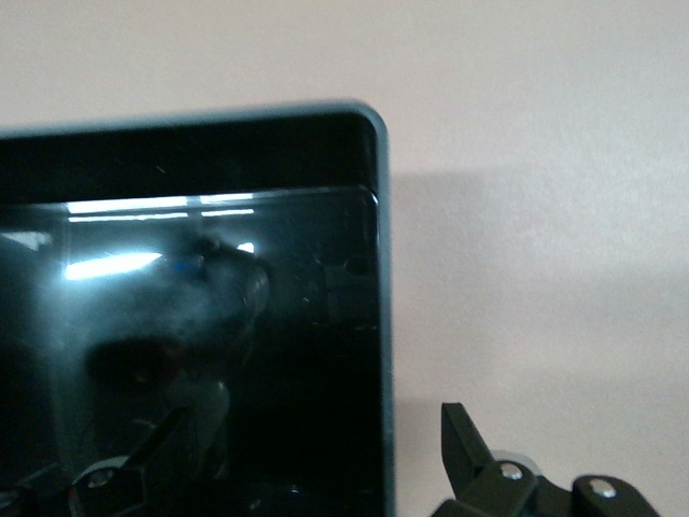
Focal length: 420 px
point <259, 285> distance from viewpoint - 0.250 m.
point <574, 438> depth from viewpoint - 0.222 m.
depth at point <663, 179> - 0.218 m.
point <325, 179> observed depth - 0.224 m.
